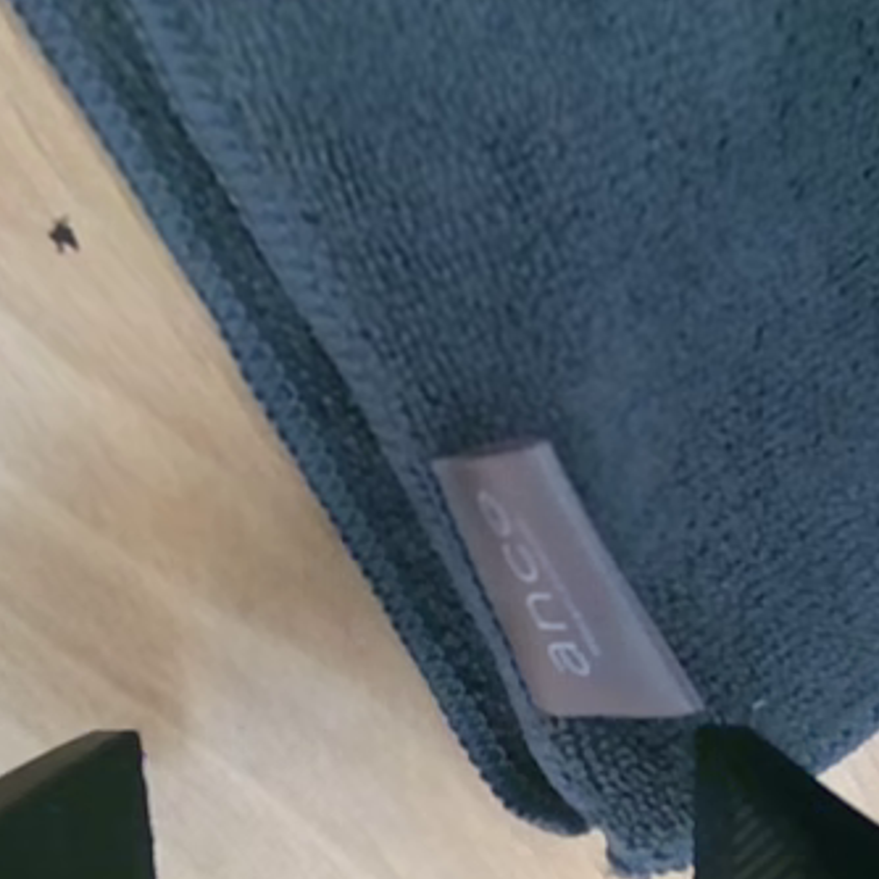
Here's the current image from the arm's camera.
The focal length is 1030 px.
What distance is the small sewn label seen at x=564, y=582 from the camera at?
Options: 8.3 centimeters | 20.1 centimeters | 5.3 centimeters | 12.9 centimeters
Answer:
12.9 centimeters
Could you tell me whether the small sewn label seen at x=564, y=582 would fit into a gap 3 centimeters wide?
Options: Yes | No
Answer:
Yes
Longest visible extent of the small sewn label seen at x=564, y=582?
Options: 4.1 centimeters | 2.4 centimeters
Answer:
4.1 centimeters
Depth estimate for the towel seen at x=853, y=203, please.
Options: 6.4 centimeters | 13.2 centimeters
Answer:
13.2 centimeters
